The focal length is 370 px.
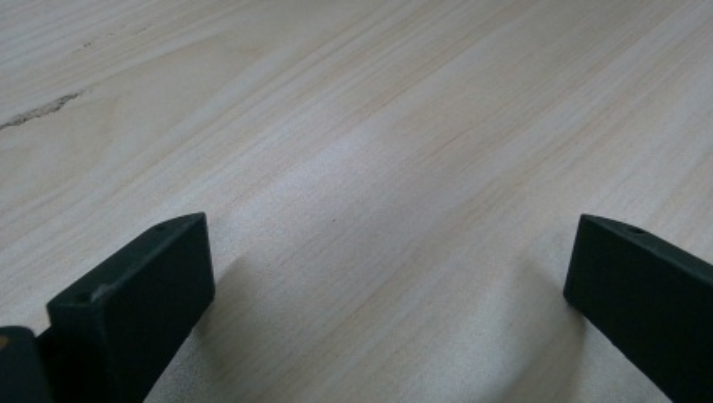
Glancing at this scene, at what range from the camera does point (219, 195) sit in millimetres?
110

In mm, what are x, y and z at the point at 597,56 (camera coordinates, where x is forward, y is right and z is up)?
(138, 93, 55)

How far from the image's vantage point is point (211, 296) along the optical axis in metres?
0.092

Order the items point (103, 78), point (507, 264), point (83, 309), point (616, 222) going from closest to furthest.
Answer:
point (83, 309), point (616, 222), point (507, 264), point (103, 78)

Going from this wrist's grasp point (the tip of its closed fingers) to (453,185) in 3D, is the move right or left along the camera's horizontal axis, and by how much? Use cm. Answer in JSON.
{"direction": "right", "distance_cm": 1.9}

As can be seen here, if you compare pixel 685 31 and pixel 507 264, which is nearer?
pixel 507 264

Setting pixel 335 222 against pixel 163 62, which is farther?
pixel 163 62

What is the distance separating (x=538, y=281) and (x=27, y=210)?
0.487ft

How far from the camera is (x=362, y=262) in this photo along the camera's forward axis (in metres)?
0.101

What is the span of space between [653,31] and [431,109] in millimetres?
102

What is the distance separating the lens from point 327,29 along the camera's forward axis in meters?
0.144

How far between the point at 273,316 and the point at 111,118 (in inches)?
3.52

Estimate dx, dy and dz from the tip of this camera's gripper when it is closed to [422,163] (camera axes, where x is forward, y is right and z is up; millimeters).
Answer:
(3, 11, 18)

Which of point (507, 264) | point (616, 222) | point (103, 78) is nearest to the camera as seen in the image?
point (616, 222)

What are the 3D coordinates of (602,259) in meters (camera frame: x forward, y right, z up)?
(0.076, 0.052, -0.012)

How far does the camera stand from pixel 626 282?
0.231ft

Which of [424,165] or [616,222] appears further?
[424,165]

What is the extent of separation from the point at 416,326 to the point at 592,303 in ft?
0.132

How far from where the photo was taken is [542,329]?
0.304ft

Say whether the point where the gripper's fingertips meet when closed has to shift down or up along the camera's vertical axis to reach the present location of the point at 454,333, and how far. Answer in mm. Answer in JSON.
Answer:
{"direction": "down", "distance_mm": 27}

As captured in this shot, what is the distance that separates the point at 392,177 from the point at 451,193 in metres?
0.019

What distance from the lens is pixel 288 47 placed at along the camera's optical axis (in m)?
0.139

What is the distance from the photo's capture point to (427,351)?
0.090 m

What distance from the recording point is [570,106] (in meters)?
0.126

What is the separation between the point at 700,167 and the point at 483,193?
0.072m

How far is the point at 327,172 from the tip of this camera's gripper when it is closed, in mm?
25

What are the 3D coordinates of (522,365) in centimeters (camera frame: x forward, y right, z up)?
(8.9, 4.1, -4.1)
